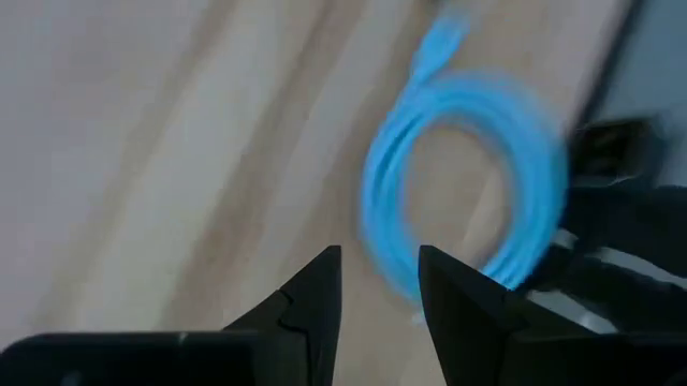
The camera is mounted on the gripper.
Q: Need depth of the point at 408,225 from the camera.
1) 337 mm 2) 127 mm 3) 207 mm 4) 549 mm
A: 3
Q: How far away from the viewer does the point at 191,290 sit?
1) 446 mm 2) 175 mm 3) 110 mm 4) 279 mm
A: 2
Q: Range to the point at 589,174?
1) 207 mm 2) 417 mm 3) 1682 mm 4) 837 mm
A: 1
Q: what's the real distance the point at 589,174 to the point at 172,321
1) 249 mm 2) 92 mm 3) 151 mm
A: 1
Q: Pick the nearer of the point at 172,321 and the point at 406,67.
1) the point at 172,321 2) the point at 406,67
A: 1
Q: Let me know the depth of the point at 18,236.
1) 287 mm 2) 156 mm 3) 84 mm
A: 2
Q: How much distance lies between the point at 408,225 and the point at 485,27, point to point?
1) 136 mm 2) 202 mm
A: 1
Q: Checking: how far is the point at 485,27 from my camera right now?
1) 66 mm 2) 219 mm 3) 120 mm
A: 2
